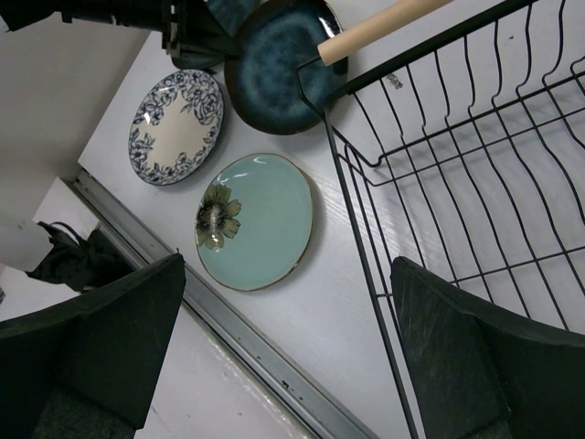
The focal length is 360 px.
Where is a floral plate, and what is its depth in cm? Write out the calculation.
Pixel: (175, 128)
Opposite edges: (140, 177), (211, 77)
Apparent span = √((211 − 140)² + (177 − 77)²) = 123 px
Actual span ≈ 21.5 cm
Distance from the camera = focal length × actual span / apparent span = 360 × 21.5 / 123 = 62.9 cm
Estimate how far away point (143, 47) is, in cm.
73.9
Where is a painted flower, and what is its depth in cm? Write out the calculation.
Pixel: (216, 221)
Opposite edges: (216, 249), (220, 184)
Apparent span = √((220 − 216)² + (249 − 184)²) = 65 px
Actual span ≈ 10.0 cm
Distance from the camera = focal length × actual span / apparent span = 360 × 10.0 / 65 = 55.4 cm
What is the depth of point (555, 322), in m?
0.35
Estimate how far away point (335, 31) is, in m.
0.47
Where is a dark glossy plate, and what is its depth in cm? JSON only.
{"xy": [281, 36], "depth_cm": 49.2}
